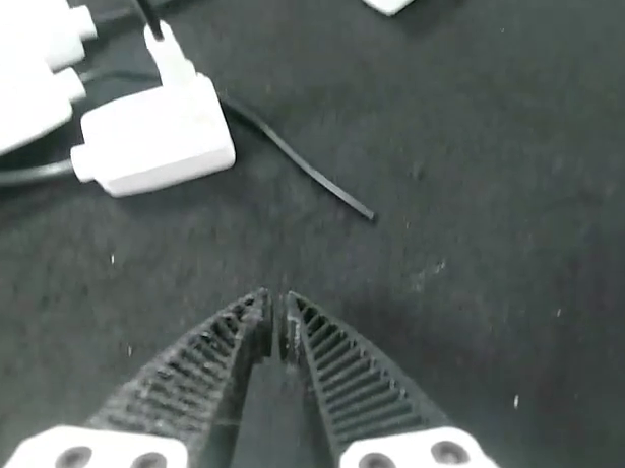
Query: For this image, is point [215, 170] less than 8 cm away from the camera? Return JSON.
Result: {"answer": false}
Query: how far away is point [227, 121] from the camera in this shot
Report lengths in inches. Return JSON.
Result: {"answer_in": 6.7}
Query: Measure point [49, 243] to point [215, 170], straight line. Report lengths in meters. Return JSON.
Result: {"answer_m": 0.060}
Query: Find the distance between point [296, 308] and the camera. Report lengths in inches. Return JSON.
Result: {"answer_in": 4.8}
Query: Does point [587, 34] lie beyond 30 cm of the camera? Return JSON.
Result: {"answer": false}
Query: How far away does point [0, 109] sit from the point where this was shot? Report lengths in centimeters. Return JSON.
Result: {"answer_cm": 15.9}
